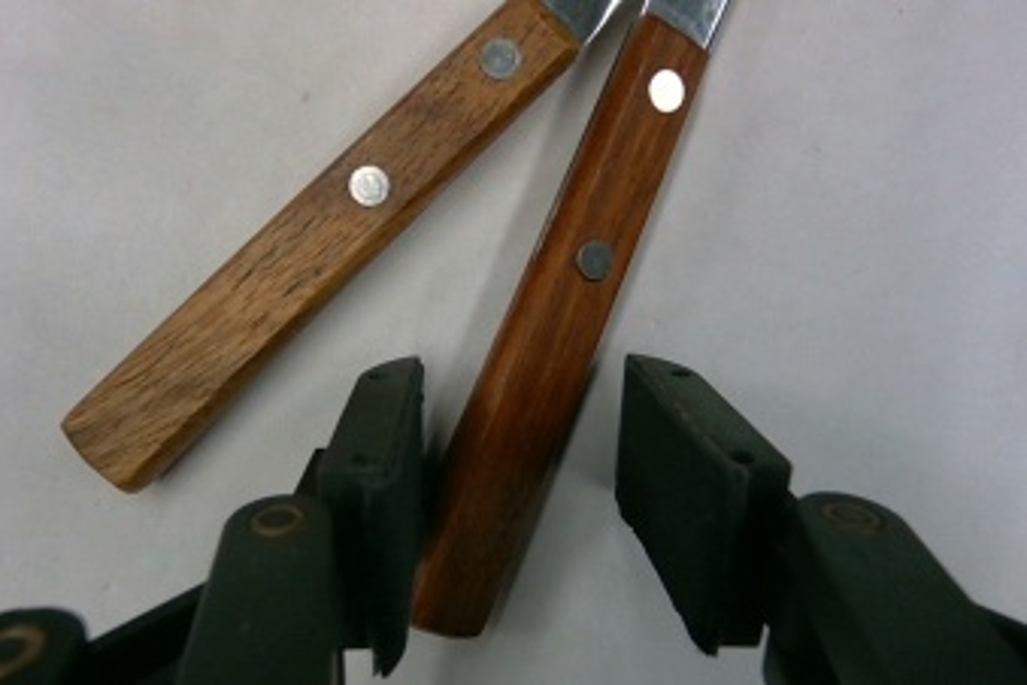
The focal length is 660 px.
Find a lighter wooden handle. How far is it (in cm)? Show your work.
Position in the image: (328, 247)
Opposite edges: (305, 189), (374, 257)
Apparent span = sqrt((374 - 305)**2 + (257 - 189)**2) = 97 px
Physical span ~ 1.4 cm
Depth = focal length * physical span / apparent span = 660 * 1.4 / 97 = 9.5 cm
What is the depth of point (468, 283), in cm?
10.8
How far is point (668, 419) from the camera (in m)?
0.079
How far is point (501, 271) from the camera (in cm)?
10.8
